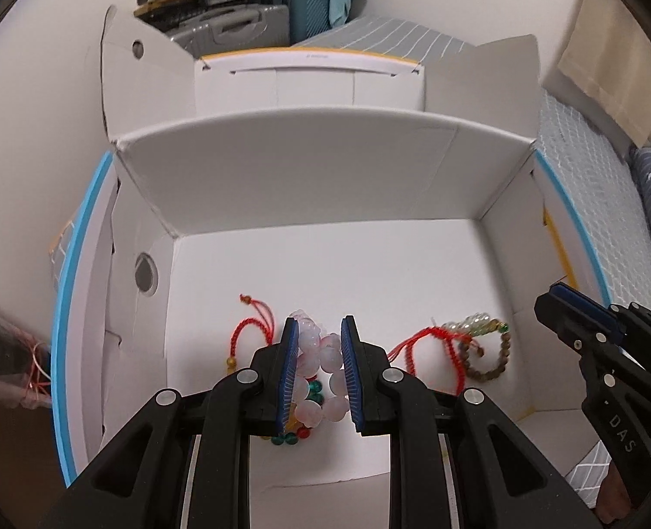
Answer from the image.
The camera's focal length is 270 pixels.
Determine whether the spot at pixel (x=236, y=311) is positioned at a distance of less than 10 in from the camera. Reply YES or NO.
YES

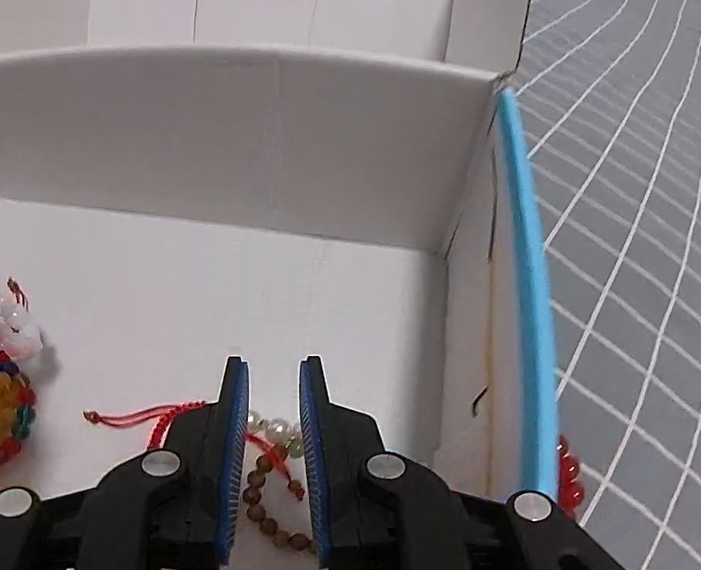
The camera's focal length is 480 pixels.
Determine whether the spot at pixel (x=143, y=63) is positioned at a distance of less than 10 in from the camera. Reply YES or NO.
YES

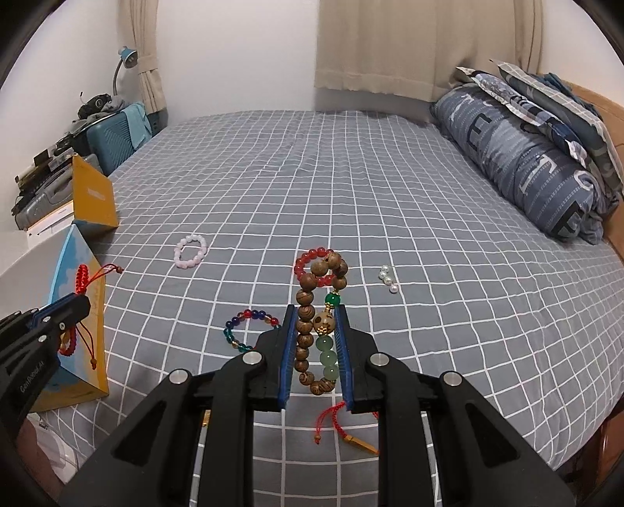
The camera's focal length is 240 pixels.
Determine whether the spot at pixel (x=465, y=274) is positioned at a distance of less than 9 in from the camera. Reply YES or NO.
NO

